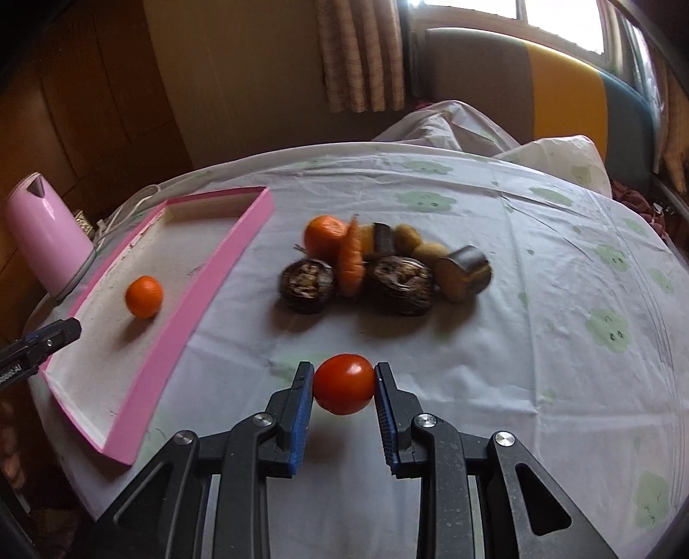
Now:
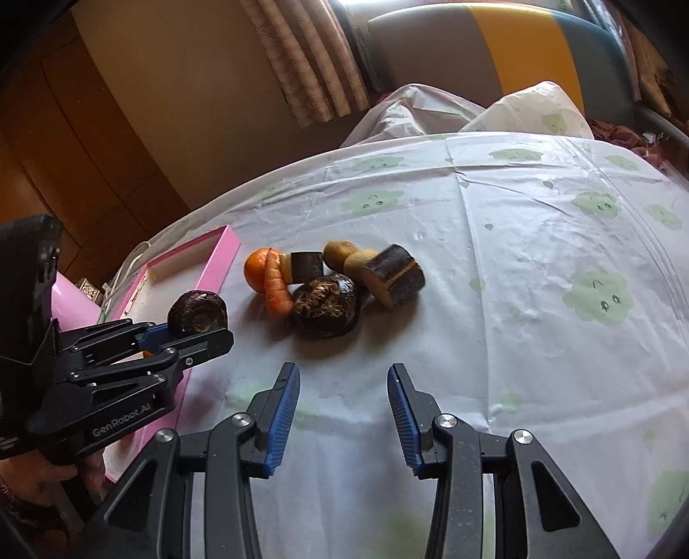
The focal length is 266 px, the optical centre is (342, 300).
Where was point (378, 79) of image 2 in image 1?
[418, 86]
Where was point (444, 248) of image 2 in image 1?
[496, 261]
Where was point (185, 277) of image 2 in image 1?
[203, 227]
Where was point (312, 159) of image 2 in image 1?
[358, 145]
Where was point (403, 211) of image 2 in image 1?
[457, 218]
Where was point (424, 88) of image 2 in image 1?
[467, 108]
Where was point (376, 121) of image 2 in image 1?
[414, 126]
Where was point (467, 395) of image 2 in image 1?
[520, 386]
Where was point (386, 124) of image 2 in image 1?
[427, 131]
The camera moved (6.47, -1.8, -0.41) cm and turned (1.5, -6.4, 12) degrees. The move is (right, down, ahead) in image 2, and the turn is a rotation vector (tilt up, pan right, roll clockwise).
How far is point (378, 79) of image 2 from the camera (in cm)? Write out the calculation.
Match in image 1: (418, 86)
Lens distortion: too large to triangulate
Depth by eye ≈ 76.9 cm
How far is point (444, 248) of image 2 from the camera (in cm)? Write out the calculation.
Match in image 1: (496, 261)
Lens distortion: too large to triangulate
Depth by eye ≈ 18.4 cm
